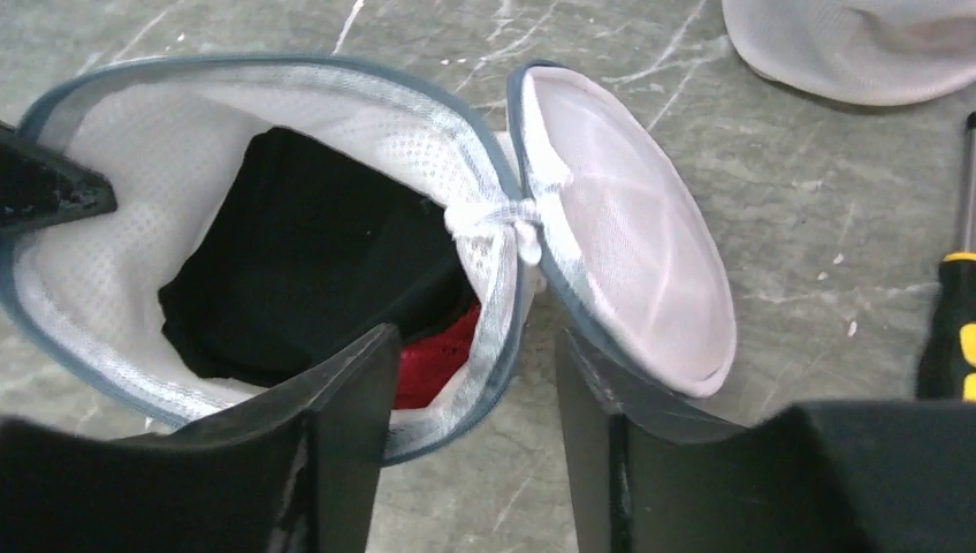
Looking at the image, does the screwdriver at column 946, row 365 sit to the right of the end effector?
yep

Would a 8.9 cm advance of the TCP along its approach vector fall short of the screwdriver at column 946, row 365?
nope

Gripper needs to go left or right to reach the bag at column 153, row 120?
left

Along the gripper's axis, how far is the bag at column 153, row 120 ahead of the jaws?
80 mm

